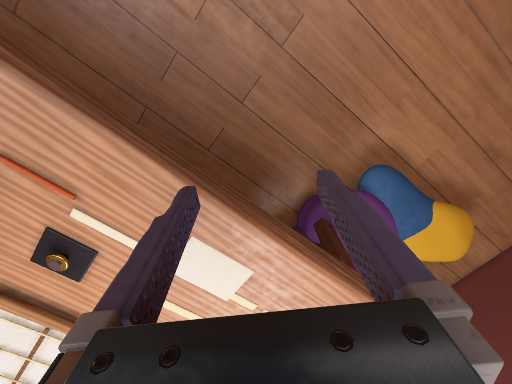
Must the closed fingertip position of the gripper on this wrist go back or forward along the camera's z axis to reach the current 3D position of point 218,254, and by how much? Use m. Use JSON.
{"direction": "forward", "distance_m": 0.418}

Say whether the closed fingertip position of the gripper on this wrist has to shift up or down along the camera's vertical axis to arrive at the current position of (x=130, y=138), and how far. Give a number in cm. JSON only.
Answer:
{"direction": "up", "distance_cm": 10.4}

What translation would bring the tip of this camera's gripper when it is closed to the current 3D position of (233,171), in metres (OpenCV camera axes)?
(-0.116, -0.103, 1.098)

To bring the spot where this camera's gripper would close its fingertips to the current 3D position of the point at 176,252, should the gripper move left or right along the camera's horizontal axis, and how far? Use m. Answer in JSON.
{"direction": "left", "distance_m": 0.039}

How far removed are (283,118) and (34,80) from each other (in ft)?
2.953

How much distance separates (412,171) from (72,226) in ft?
4.707

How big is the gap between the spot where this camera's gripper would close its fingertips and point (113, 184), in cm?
44.8

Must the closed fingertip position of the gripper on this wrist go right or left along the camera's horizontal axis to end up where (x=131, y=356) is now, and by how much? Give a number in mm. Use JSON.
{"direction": "left", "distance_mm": 28}

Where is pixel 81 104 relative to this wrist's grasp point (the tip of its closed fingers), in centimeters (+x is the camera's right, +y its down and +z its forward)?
(-33.2, -16.4, 29.9)

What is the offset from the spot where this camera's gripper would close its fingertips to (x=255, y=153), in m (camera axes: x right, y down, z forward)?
(-0.003, -0.190, 1.057)

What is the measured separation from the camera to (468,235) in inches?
49.84

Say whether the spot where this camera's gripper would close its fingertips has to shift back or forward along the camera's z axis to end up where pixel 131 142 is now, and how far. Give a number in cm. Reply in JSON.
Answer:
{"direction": "forward", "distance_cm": 31.3}

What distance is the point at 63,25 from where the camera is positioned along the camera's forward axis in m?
0.983

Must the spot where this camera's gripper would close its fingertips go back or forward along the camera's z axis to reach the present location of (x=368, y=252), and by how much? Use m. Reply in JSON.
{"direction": "back", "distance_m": 0.079}

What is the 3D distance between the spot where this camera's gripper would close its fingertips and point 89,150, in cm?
45.0

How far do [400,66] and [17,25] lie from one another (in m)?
1.581

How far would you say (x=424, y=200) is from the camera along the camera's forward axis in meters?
1.205

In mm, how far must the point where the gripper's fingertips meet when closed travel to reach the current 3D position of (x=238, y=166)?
1097

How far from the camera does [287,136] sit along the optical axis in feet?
3.904

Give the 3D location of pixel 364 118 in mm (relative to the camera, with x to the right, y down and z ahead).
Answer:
(510, -345, 1157)
